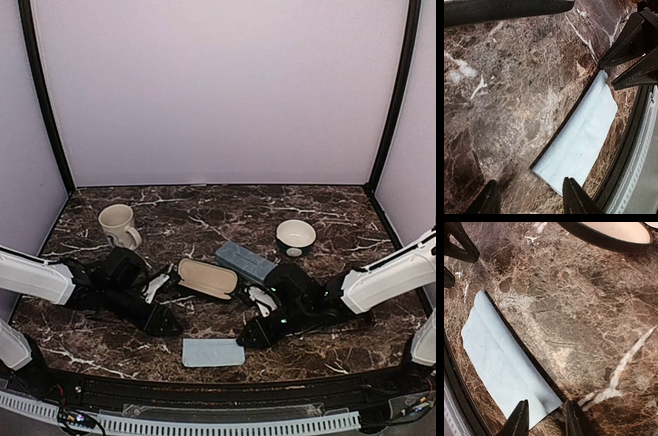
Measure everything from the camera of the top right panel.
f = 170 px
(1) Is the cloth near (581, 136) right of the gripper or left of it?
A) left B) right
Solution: B)
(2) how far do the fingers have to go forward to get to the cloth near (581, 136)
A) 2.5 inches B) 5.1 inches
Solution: A)
